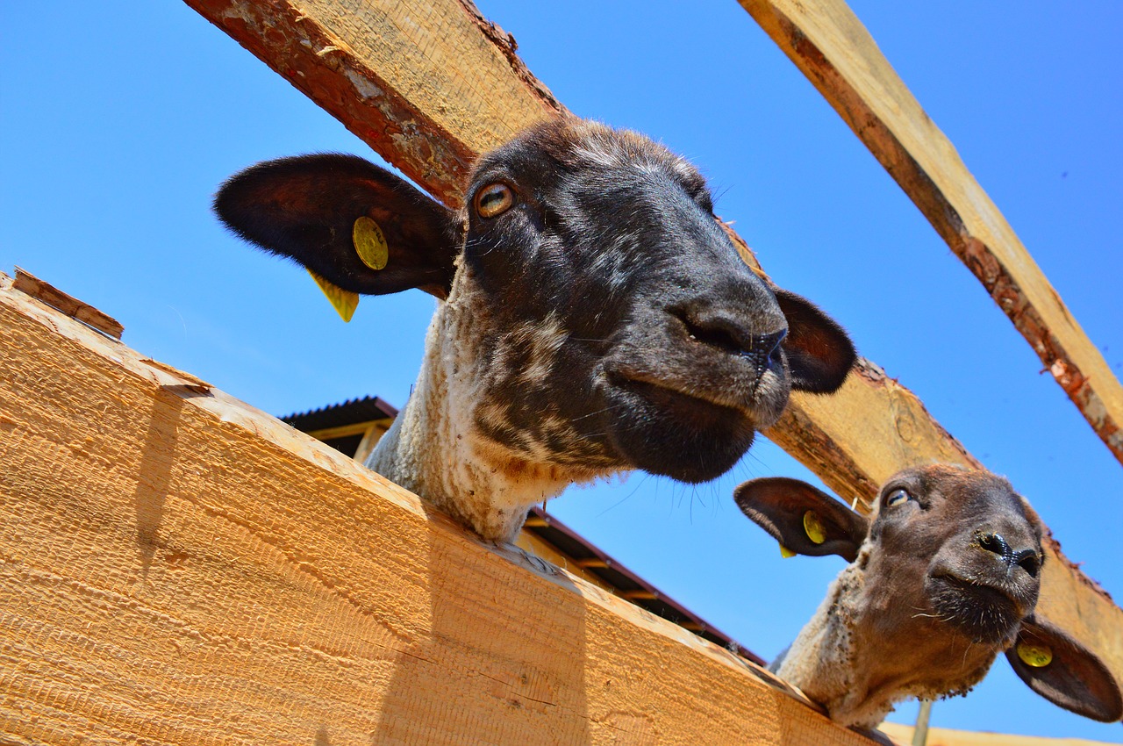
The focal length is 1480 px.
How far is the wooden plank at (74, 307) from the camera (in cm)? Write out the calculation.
Endpoints: (15, 276), (123, 331)
Actual size ≈ 5.3 cm
Size in pixels = √((123 - 15)² + (331 - 276)²) = 121 px
Depth = focal length · actual size / size in pixels = 1480 · 5.3 / 121 = 64.8 cm
